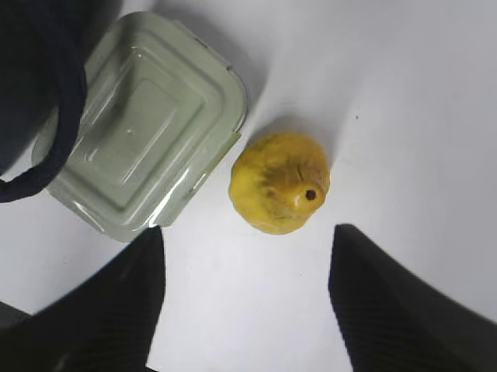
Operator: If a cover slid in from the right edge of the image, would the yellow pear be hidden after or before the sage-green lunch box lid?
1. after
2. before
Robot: 2. before
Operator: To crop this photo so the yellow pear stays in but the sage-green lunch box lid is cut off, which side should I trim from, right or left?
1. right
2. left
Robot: 2. left
